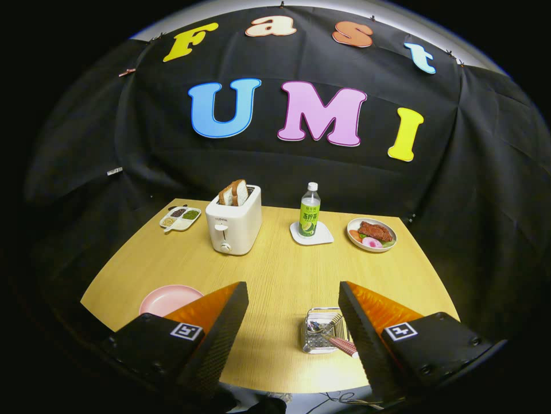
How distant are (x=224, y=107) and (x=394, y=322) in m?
0.877

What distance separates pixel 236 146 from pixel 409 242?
2.795 ft

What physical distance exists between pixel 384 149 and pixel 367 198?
280 millimetres

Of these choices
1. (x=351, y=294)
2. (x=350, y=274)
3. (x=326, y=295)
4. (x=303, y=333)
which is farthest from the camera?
(x=350, y=274)

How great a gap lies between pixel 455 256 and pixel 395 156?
2.241 feet

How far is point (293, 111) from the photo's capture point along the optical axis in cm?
67.2

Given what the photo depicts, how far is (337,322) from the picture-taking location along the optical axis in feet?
0.974

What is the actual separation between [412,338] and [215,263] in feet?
1.810

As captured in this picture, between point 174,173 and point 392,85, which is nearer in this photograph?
point 392,85

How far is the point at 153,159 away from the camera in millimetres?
826

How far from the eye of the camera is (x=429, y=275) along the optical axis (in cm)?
41.9

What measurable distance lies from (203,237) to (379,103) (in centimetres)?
94.3

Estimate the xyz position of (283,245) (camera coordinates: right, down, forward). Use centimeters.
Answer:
(2.4, 14.6, 60.8)

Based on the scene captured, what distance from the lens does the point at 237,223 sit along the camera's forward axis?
0.501 m

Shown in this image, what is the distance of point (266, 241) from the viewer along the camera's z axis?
633mm

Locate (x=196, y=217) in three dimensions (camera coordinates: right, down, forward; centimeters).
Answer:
(-33.7, 4.8, 74.5)

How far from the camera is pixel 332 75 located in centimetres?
56.6

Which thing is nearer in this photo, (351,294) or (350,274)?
(351,294)

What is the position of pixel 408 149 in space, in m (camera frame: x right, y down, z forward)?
(0.608, -0.321, 0.676)

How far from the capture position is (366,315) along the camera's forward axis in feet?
0.266

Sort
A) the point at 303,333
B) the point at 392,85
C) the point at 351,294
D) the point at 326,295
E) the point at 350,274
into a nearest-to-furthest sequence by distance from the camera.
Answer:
the point at 351,294 < the point at 303,333 < the point at 326,295 < the point at 350,274 < the point at 392,85

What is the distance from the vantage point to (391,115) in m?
0.615

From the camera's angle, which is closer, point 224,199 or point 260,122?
point 224,199
